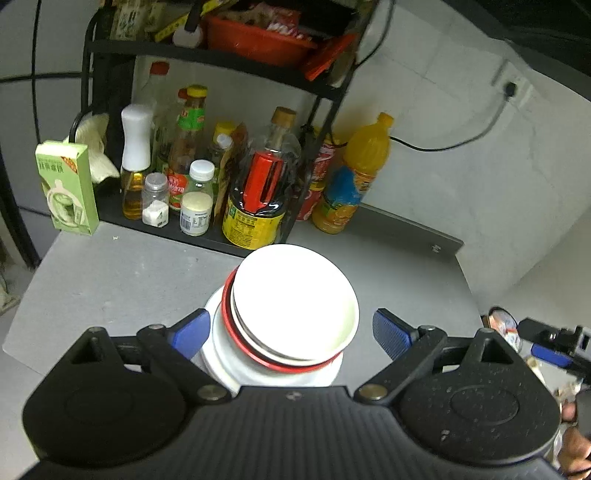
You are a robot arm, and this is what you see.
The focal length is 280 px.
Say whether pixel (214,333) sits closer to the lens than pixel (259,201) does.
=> yes
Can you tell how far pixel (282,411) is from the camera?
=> 0.053 meters
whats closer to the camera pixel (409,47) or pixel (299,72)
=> pixel (299,72)
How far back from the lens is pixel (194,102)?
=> 0.338 meters
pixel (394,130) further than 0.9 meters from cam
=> no
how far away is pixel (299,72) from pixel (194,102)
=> 0.161 meters
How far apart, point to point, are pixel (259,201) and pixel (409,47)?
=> 0.394 meters
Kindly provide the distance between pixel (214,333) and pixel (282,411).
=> 0.284 meters
